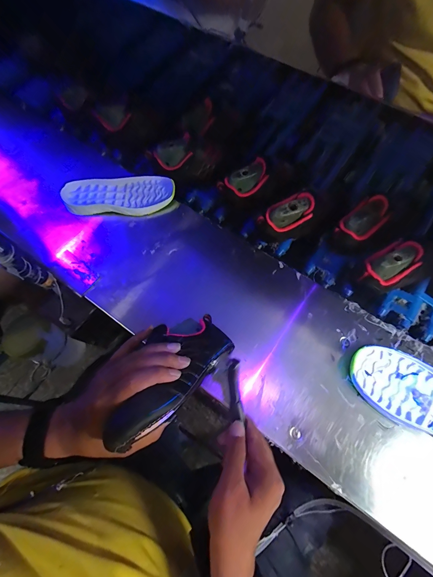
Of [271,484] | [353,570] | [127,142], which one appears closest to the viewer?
[271,484]

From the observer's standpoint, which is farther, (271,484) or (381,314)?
(381,314)

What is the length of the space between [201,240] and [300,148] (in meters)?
0.341

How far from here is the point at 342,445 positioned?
348 mm

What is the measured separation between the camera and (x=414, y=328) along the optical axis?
1.445 ft

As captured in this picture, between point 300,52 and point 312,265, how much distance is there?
607mm

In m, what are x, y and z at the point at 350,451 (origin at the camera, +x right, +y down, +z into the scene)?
(0.177, 0.216, 0.345)

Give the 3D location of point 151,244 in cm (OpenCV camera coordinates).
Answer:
(-11.7, -8.0, 46.7)

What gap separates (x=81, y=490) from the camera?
1.025ft

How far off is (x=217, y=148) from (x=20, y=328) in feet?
1.582

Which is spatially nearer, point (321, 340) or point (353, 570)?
point (321, 340)

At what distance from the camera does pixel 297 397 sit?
1.221 ft

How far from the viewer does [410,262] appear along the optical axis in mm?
400

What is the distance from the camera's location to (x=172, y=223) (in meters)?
0.483

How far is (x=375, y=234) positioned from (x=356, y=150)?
0.251 metres

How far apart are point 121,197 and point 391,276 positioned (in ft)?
1.620

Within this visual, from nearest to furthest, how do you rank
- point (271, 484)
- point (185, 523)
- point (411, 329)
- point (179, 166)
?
1. point (271, 484)
2. point (185, 523)
3. point (411, 329)
4. point (179, 166)

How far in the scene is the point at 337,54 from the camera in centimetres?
57.7

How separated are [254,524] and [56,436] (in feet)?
0.752

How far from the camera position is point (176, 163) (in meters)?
0.509

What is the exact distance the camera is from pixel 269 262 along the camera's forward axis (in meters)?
0.448

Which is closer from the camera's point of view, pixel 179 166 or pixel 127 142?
pixel 179 166

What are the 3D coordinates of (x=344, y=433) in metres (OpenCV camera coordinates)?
(0.174, 0.197, 0.354)
